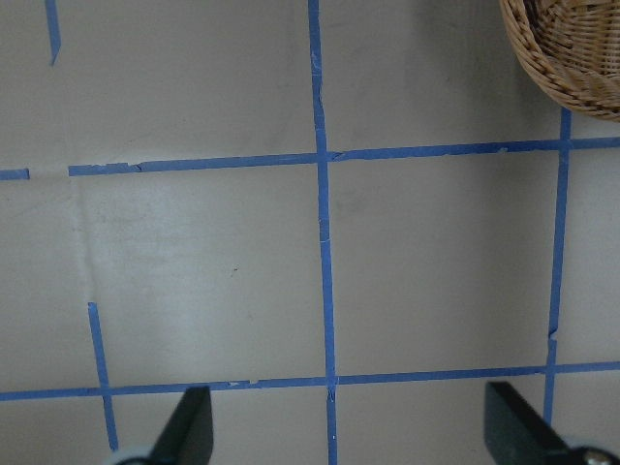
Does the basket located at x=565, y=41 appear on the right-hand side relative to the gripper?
yep
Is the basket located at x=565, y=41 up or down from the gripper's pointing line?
up
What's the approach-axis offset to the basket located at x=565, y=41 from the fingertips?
10.3 inches
